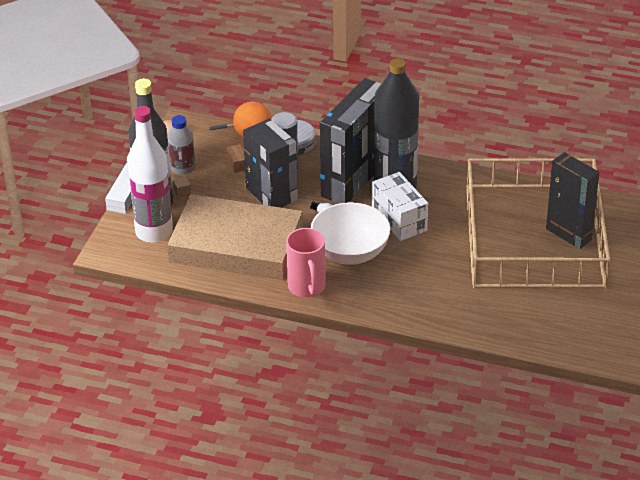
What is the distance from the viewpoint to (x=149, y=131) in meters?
3.458

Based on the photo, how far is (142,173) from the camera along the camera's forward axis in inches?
137.47

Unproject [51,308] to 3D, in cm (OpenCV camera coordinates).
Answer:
(-70.2, 17.9, 474.0)

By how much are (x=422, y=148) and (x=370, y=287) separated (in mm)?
1757

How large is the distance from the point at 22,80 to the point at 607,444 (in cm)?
176.0

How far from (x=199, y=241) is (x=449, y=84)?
6.738 ft

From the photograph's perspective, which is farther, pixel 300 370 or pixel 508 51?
pixel 508 51

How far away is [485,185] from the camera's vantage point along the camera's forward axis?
3715 millimetres

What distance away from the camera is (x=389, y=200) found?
11.754 ft

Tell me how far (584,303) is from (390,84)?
56.7 cm

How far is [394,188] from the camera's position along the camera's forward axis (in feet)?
11.841

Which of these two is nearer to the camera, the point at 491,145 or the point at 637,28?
the point at 491,145

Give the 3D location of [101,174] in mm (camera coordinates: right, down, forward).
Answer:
(-621, -186, 5146)

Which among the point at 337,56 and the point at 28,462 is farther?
the point at 337,56

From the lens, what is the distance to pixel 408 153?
11.898 feet

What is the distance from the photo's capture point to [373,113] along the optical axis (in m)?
3.642

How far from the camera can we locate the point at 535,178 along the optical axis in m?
3.741
